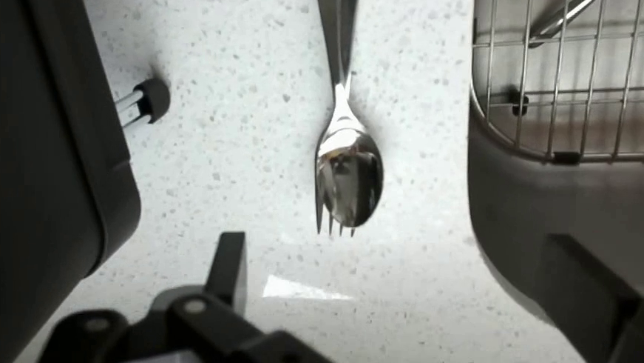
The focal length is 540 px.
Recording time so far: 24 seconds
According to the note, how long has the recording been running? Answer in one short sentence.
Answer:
The recording has been running for 24 seconds.
From the metal spoon seen at x=353, y=180, how far is the fork seen at x=322, y=5? Answer in inches. Number only.
Answer:
3.2
The metal spoon seen at x=353, y=180 is how far from the camera? Answer in inches. Number only.
Answer:
10.2
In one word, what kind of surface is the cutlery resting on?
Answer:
Countertop
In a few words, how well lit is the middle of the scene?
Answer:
Brightly lit, with shiny reflections
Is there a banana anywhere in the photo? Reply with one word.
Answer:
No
